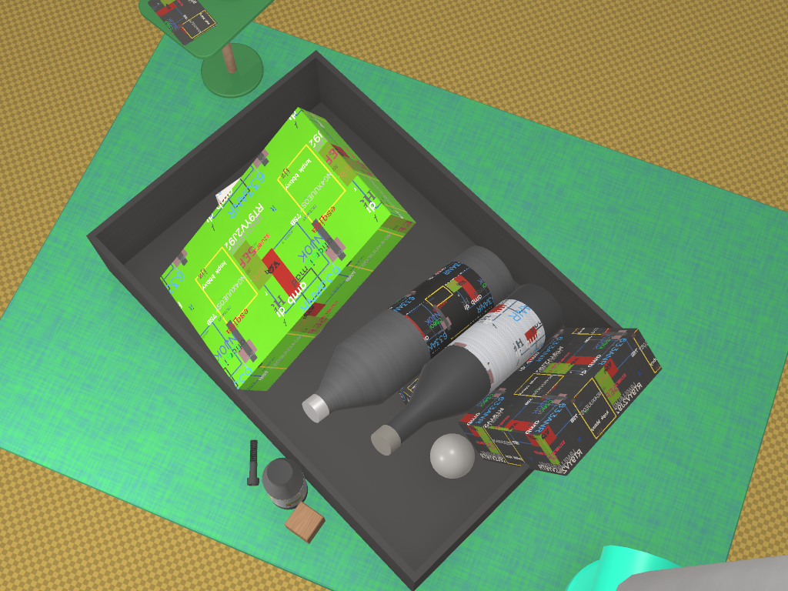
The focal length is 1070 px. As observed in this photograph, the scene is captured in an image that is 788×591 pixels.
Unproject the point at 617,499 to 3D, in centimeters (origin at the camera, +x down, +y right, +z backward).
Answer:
(26.2, 28.6, -137.0)

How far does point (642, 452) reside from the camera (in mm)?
1391

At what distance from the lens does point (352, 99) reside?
1466 mm

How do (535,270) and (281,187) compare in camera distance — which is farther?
(535,270)

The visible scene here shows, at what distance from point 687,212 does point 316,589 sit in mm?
970

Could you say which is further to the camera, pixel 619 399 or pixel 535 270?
pixel 535 270

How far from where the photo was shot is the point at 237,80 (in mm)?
1578

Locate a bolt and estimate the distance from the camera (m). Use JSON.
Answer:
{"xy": [253, 465], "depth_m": 1.372}

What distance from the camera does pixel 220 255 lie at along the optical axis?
1332 millimetres

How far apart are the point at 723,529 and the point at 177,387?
0.731 m

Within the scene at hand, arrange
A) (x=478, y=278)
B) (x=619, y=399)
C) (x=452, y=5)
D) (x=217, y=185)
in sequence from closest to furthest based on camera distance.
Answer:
1. (x=619, y=399)
2. (x=478, y=278)
3. (x=217, y=185)
4. (x=452, y=5)

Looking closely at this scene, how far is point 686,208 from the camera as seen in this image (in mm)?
1515

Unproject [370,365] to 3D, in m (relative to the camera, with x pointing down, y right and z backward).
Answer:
(0.081, -0.027, -1.247)

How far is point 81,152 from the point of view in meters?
2.275

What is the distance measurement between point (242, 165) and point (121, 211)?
0.217 m

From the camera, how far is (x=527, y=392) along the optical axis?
4.252 ft

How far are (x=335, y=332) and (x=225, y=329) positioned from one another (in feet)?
0.600

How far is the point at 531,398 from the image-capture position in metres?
1.277
